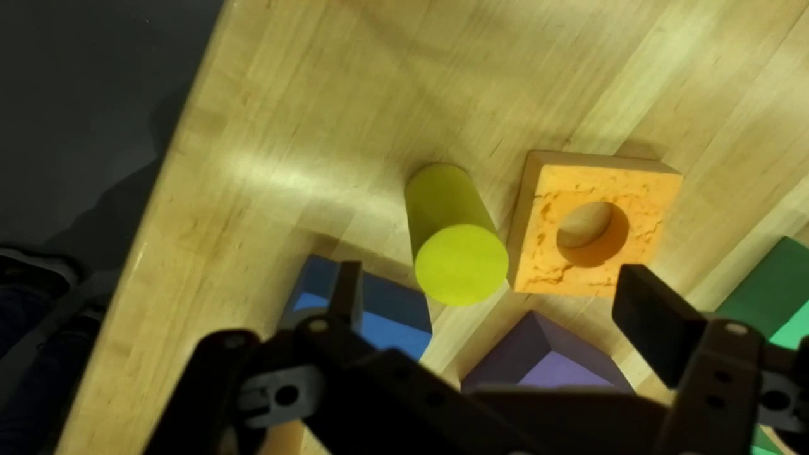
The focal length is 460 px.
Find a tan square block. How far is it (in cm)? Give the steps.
Position in the image: (571, 181)
Endpoints: (512, 219), (661, 233)
Size in pixels = sqrt((661 - 512)^2 + (233 - 219)^2) = 150 px
Physical size ≈ 7.7 cm
Distance = focal length * physical size / size in pixels = 460 * 7.7 / 150 = 23.6 cm
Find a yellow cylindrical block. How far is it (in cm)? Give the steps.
Position in the image: (459, 250)
Endpoints: (413, 253), (489, 216)
Size in pixels = sqrt((489 - 413)^2 + (253 - 216)^2) = 85 px
Physical size ≈ 3.5 cm
Distance = focal length * physical size / size in pixels = 460 * 3.5 / 85 = 18.9 cm
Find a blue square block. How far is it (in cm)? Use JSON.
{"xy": [397, 326], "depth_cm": 24.2}
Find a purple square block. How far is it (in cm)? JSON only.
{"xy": [540, 357], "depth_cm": 26.0}
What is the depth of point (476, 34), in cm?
21.4
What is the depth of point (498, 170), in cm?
24.5
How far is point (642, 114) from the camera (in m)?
0.236
